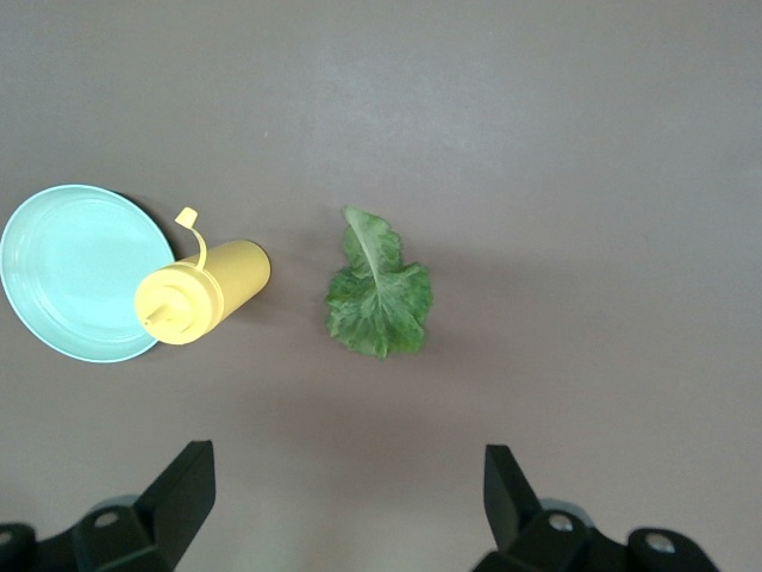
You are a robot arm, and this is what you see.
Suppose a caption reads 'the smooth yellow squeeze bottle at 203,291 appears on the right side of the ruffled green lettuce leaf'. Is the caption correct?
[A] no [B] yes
A
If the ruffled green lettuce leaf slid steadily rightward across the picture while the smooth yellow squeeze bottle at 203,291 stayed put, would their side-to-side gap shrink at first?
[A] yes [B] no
B
